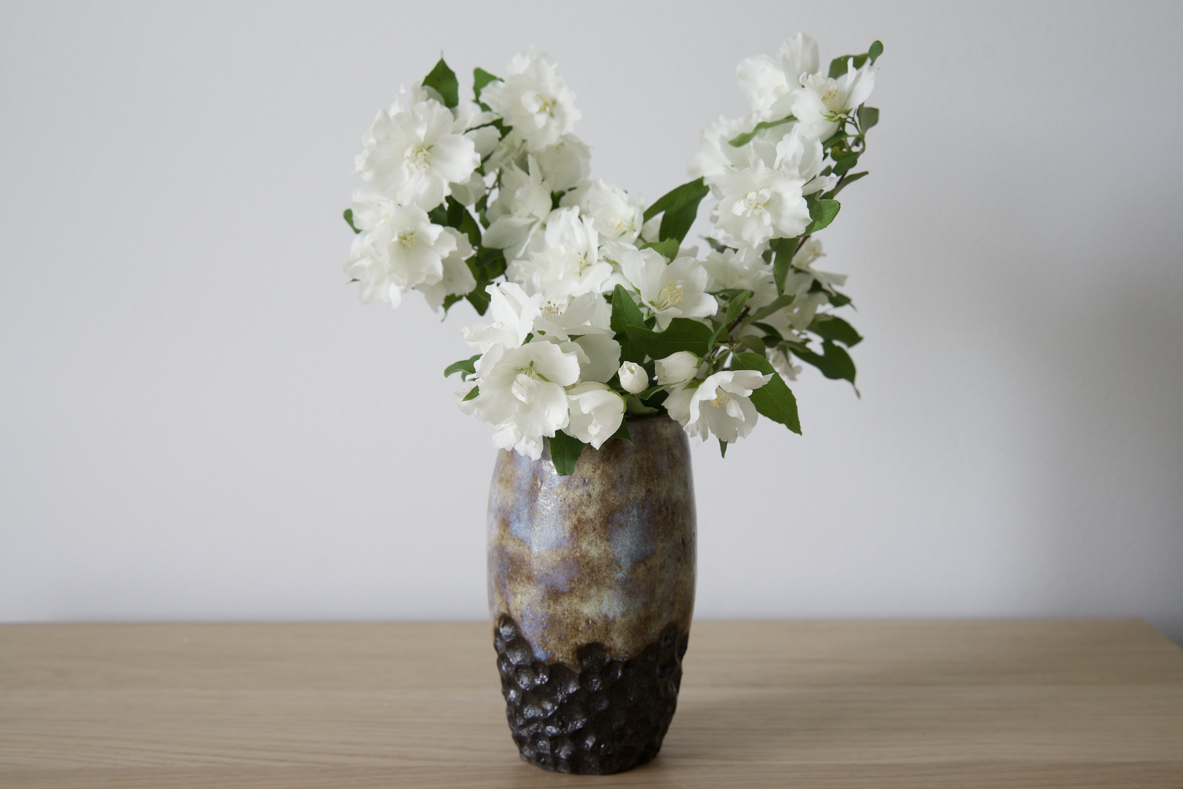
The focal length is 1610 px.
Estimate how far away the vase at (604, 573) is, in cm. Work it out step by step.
Endpoints: (628, 421), (628, 769)
Real span ≈ 18.7 cm
Span in pixels = 769 - 421 = 348 px
Depth = focal length × real span / span in pixels = 1610 × 18.7 / 348 = 86.5 cm
